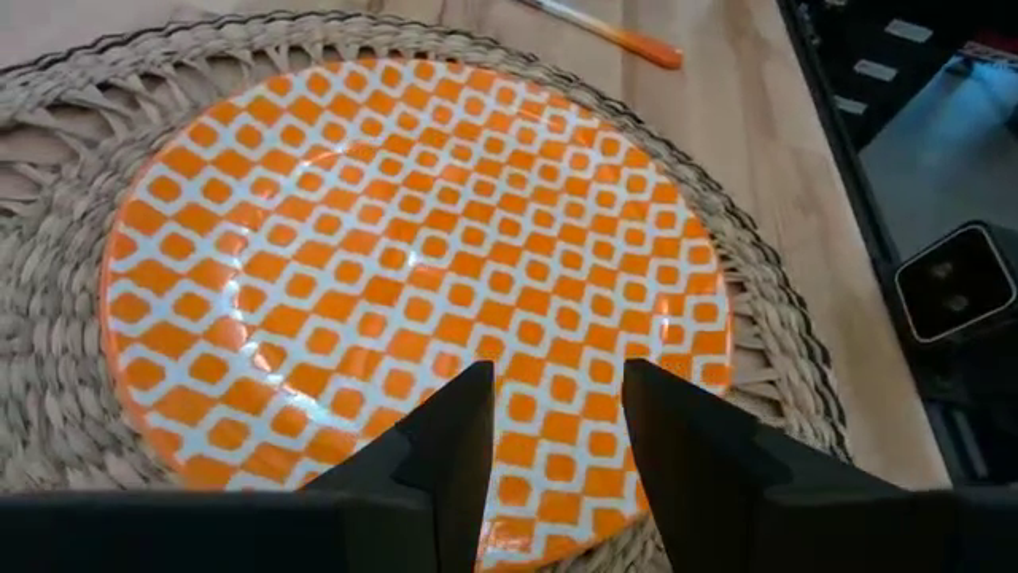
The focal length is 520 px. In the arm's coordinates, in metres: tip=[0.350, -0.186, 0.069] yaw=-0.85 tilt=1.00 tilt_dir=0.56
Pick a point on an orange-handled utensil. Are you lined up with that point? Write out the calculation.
Orange-handled utensil: pixel (641, 45)
Where the gripper would land if it went straight down: (499, 469)
Offset right in the picture ≈ 0.094 m
Offset up in the picture ≈ 0.290 m
Picture right, in the arm's axes = (cos(yaw), sin(yaw)) = (cos(-0.85), sin(-0.85)) = (0.660, -0.751)
Picture up, in the arm's axes = (-sin(yaw), cos(yaw)) = (0.751, 0.660)
Move = offset right × picture right + offset up × picture up = 0.094 × (0.660, -0.751) + 0.290 × (0.751, 0.660) = (0.280, 0.121) m
New position = tip + move = (0.350, -0.186) + (0.280, 0.121) = (0.630, -0.065) m
Distance to move = √(0.280² + 0.121²) = 0.305 m
Lined up (within 0.02 m)? 0.305 ≥ 0.02, so no
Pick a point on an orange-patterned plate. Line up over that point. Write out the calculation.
Orange-patterned plate: pixel (398, 222)
Where the gripper would land if it went straight down: (499, 469)
Offset right in the picture ≈ -0.042 m
Offset up in the picture ≈ 0.093 m
Picture right, in the arm's axes = (cos(yaw), sin(yaw)) = (cos(-0.85), sin(-0.85)) = (0.660, -0.751)
Picture up, in the arm's axes = (-sin(yaw), cos(yaw)) = (0.751, 0.660)
Move = offset right × picture right + offset up × picture up = -0.042 × (0.660, -0.751) + 0.093 × (0.751, 0.660) = (0.042, 0.093) m
New position = tip + move = (0.350, -0.186) + (0.042, 0.093) = (0.392, -0.093) m
Distance to move = √(0.042² + 0.093²) = 0.102 m
Lined up before the move (within 0.02 m)? 0.102 ≥ 0.02, so no
